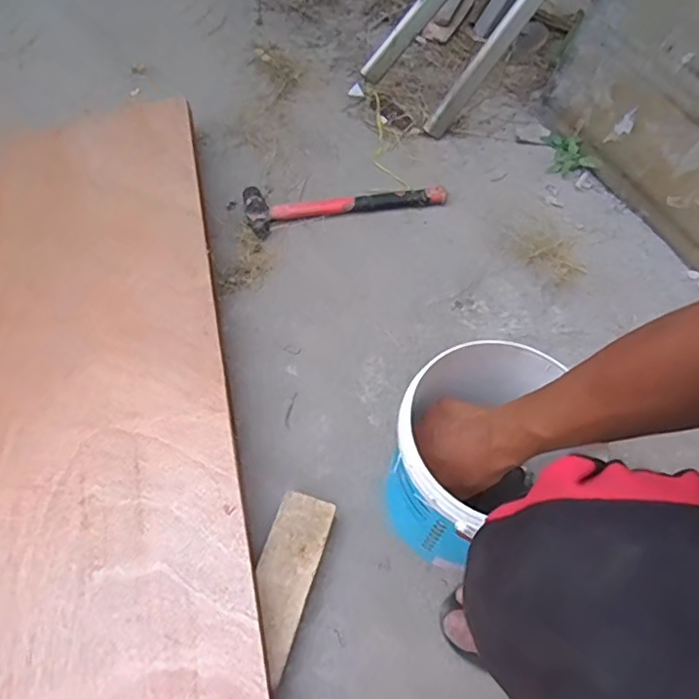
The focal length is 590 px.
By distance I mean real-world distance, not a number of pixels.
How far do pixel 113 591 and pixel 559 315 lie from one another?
0.618 m

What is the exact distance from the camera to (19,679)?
1.647 feet

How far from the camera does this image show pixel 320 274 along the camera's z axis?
81.6 cm

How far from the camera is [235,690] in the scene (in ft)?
1.597

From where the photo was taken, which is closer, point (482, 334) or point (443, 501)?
point (443, 501)

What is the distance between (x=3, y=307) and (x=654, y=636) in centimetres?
75.1

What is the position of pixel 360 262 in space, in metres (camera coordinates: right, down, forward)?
(0.015, -0.123, 0.826)

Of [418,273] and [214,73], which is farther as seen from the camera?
[214,73]

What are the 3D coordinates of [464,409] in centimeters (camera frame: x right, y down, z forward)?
(10.7, 5.6, 54.7)

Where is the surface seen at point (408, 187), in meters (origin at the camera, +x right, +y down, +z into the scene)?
(0.093, -0.255, 0.919)

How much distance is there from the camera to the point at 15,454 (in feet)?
2.031

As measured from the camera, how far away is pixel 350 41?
3.547ft

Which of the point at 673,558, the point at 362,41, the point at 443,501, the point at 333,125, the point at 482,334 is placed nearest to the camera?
the point at 673,558

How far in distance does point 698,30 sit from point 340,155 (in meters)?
0.515

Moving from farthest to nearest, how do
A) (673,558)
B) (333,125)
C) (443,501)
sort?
(333,125) → (443,501) → (673,558)

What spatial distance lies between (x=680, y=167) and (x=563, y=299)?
26.8 centimetres

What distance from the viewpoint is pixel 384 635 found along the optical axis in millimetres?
579

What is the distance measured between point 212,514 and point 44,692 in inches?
7.69

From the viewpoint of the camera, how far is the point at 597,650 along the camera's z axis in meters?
0.198

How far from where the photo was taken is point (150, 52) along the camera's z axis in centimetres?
103.2

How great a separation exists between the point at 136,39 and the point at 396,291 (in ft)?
2.286

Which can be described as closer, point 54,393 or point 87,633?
point 87,633

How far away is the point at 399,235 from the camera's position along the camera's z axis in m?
0.859
